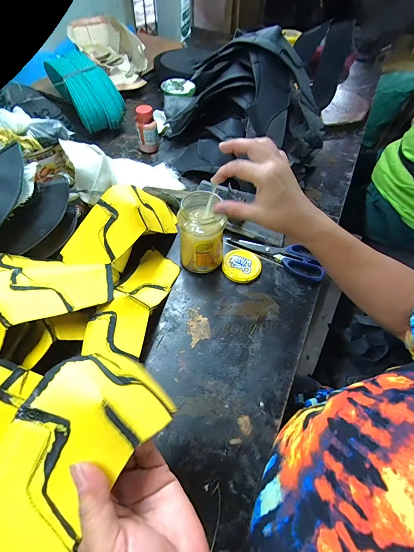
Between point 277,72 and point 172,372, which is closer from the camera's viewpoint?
point 172,372

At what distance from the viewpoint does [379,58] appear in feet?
6.289

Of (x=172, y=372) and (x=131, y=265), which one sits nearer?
(x=172, y=372)

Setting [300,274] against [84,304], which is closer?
[84,304]

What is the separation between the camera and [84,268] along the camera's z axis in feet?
1.372

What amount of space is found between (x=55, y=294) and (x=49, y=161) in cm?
32.1

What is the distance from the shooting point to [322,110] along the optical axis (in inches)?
32.63

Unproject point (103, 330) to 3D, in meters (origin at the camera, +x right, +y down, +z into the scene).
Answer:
(-0.148, 0.078, 0.387)

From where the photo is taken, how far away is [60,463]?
189mm

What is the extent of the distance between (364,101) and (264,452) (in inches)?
41.95

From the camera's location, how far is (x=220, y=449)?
1.128ft

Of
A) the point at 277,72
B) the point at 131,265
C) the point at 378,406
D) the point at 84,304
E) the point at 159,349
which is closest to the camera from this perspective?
the point at 378,406

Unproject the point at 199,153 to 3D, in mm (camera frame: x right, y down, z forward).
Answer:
(-16, -285, 629)

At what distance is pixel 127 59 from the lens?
0.919 metres

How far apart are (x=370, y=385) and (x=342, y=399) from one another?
0.027m

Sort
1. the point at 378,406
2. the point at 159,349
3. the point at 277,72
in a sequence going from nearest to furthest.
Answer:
the point at 378,406, the point at 159,349, the point at 277,72

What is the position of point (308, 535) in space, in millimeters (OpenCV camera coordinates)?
(82, 210, 218)

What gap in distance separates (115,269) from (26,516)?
34.4cm

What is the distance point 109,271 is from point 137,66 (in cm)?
83.4

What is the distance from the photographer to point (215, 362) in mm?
406

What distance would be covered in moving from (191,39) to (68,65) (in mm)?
753

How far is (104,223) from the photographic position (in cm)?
42.7

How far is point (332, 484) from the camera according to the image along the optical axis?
21.5 centimetres
